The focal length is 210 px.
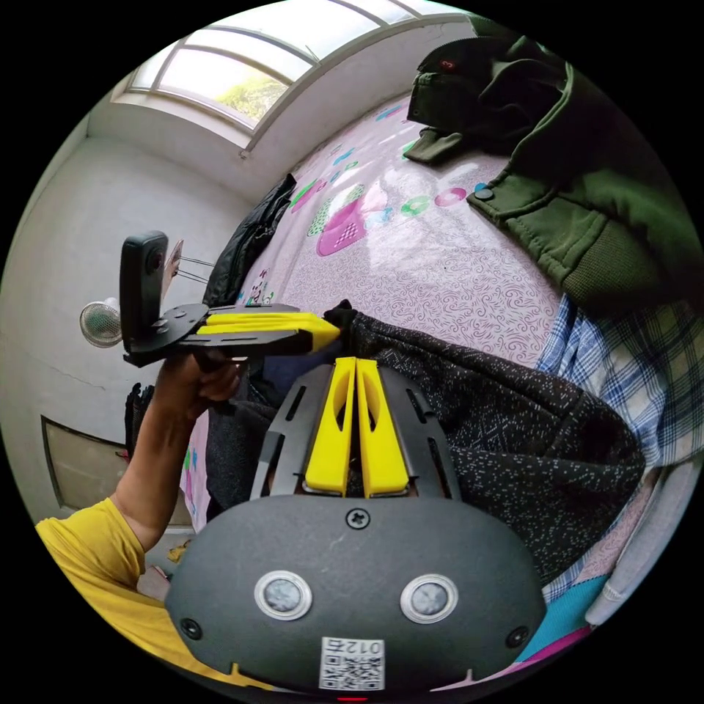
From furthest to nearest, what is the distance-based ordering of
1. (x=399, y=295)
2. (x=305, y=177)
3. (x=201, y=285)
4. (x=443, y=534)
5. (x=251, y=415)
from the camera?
1. (x=201, y=285)
2. (x=305, y=177)
3. (x=251, y=415)
4. (x=399, y=295)
5. (x=443, y=534)

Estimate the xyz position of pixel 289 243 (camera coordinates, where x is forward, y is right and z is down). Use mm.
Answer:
(414, -140, -264)

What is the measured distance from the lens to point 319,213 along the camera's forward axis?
36.2cm

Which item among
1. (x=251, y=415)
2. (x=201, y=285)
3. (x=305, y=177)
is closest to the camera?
(x=251, y=415)

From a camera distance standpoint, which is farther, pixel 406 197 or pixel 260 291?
pixel 260 291

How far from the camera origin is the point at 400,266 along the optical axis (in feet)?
0.599

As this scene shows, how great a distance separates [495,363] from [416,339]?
5.8cm

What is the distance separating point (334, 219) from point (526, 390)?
0.358m

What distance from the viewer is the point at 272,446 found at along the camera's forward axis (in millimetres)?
67

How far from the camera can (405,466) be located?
0.205ft

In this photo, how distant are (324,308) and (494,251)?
18.5 centimetres

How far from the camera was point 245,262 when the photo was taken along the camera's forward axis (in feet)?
1.839

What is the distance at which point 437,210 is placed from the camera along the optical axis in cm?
17.1

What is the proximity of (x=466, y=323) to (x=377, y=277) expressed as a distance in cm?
10.4

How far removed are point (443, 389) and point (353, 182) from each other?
1.394ft

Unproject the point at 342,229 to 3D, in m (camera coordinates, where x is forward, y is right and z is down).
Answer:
(0.277, -0.013, -0.195)

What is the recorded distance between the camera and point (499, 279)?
0.117m

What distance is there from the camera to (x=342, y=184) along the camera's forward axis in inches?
13.78

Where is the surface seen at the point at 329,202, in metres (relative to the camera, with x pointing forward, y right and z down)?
(0.351, -0.043, -0.323)

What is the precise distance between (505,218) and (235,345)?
0.214 metres

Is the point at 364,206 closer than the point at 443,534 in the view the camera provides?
No

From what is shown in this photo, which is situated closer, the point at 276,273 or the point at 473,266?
the point at 473,266

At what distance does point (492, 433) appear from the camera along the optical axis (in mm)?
86
